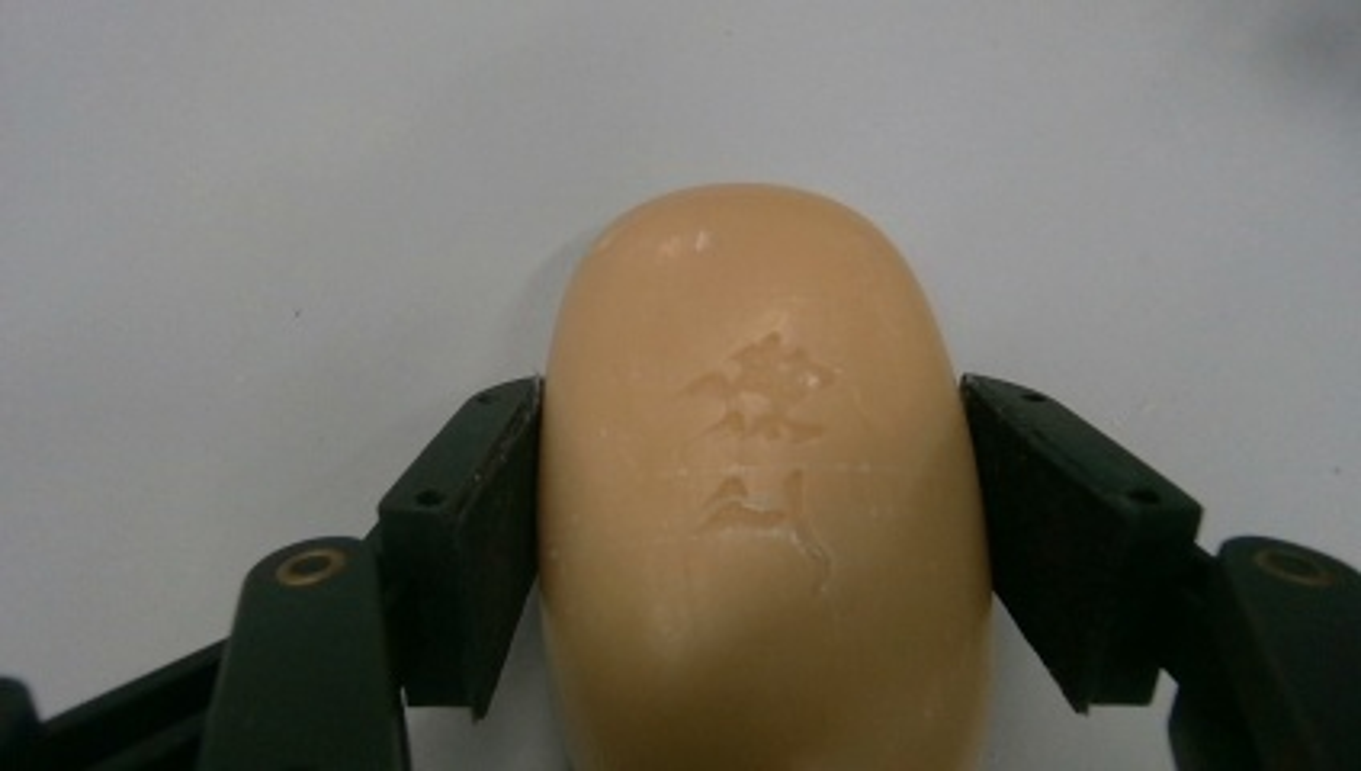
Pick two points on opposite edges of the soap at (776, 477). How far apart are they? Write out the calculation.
Actual size ≈ 5.2 cm
Endpoints: (540, 477), (974, 477)
Size in pixels = 974 − 540 = 434 px
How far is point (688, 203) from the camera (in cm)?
9.3
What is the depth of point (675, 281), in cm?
8.6
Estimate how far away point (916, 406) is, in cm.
8.3
